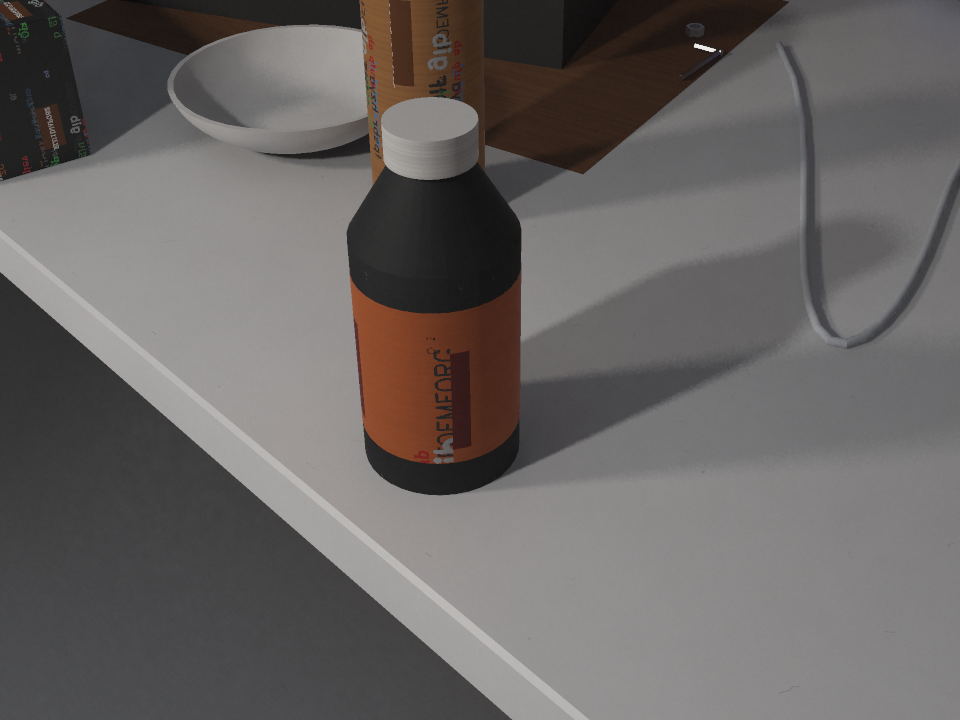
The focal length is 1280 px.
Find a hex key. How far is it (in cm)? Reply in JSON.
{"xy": [702, 62], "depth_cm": 72.6}
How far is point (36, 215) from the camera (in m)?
0.607
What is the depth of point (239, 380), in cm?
50.5
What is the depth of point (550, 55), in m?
0.726
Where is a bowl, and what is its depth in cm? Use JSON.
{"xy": [277, 88], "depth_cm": 70.2}
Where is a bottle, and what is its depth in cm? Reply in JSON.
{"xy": [436, 306], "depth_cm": 40.2}
